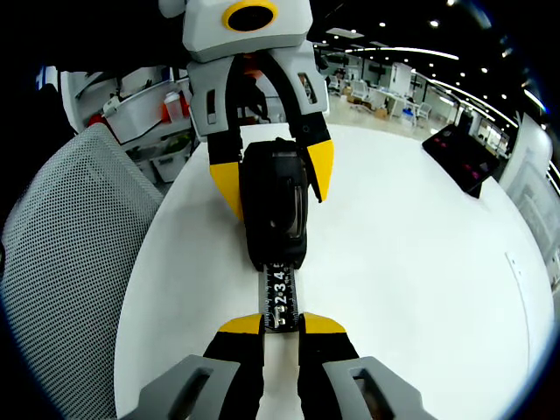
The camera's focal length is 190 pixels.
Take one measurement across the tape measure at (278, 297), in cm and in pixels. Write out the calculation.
True size ≈ 2.2 cm
Edges: (265, 297), (296, 297)
Size in the image = 296 - 265 = 31 px
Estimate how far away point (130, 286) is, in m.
0.13
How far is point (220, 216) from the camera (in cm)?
19.8
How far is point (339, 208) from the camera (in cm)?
20.1
